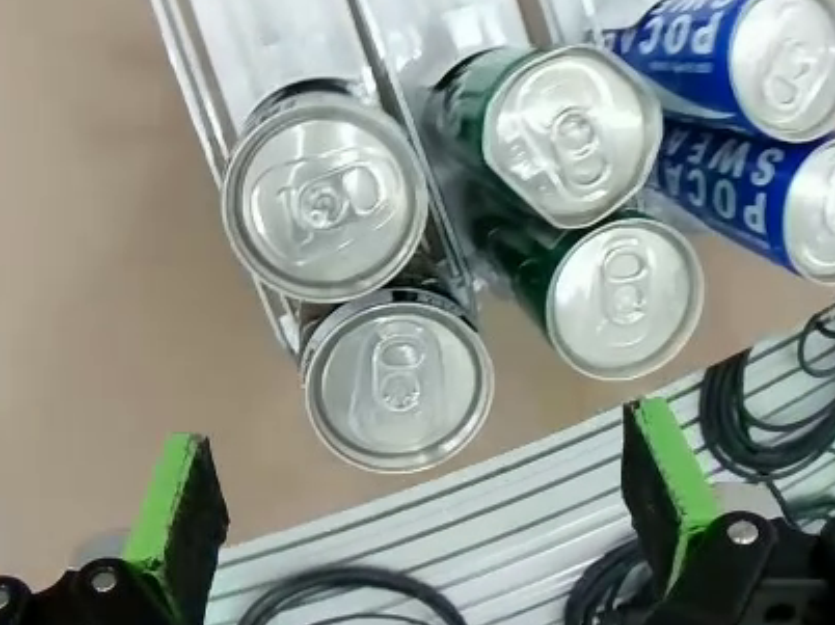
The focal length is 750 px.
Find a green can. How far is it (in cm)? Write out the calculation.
Pixel: (611, 291)
Endpoints: (569, 364), (588, 228)
Size in the image = √((588 - 569)² + (364 - 228)²) = 137 px
True size ≈ 4.1 cm
Depth = focal length · true size / size in the image = 750 · 4.1 / 137 = 22.4 cm
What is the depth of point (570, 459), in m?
0.553
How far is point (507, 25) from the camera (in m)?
0.331
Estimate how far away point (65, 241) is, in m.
0.324
